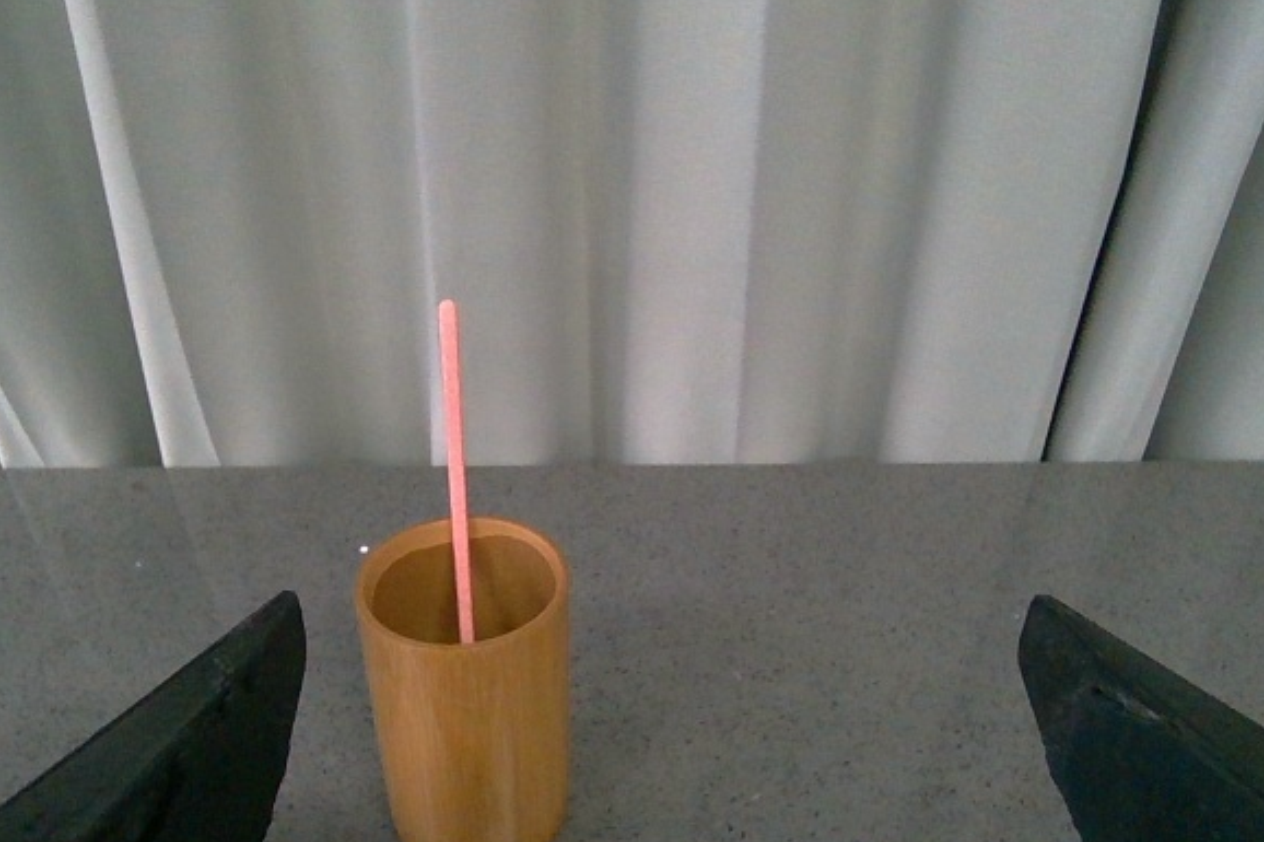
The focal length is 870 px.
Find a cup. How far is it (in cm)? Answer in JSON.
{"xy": [469, 716], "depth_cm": 32.2}
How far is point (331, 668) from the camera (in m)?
0.48
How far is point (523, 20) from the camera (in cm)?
49.5
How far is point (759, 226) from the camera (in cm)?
54.9
